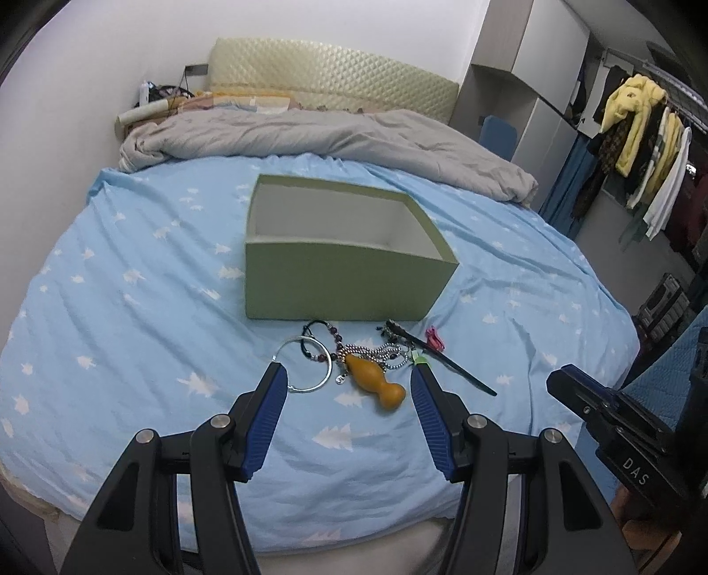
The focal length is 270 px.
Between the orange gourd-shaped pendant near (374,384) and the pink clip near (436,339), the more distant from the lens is the pink clip.
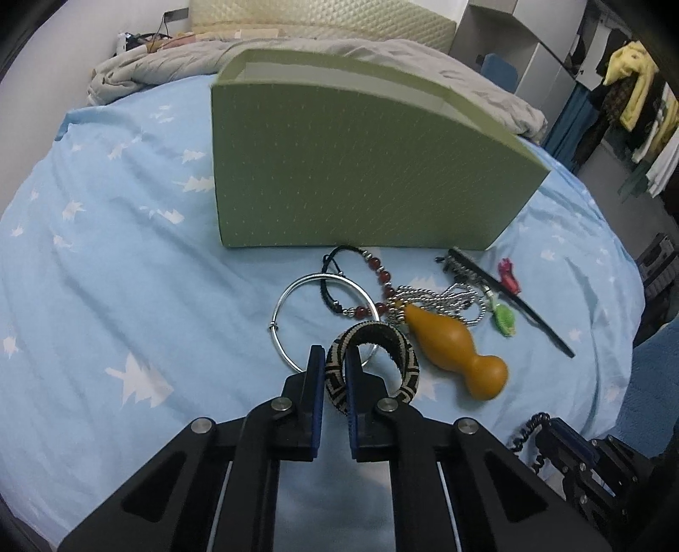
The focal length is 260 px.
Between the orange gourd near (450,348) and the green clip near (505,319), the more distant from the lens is the green clip.
